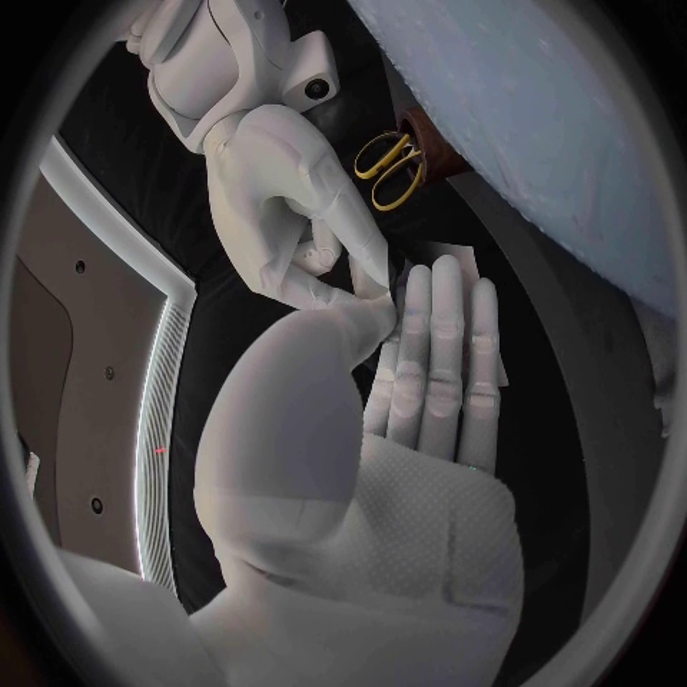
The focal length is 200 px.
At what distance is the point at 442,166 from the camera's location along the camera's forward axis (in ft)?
0.586

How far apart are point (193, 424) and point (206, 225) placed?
979 mm

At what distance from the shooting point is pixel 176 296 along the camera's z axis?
106.2 centimetres

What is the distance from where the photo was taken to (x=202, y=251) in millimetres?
1084

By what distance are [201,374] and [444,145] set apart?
49.35 inches

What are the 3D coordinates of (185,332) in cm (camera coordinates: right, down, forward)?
(-114.7, -6.5, 110.0)

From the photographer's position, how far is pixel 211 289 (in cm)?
114.6

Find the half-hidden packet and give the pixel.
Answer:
(463, 258)

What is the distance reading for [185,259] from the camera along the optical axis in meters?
1.084

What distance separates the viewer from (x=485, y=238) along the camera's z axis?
25.2 cm

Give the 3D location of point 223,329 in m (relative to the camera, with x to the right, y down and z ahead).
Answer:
(-0.672, -0.063, 0.941)

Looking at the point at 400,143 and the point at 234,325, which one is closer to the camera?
the point at 400,143

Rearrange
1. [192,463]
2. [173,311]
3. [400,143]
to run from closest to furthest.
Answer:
[400,143] → [192,463] → [173,311]

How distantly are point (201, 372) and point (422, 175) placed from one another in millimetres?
1219

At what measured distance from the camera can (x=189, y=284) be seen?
1.169 meters

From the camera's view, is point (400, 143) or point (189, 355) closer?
point (400, 143)

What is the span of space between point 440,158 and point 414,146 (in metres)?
0.047

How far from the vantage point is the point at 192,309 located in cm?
117.2
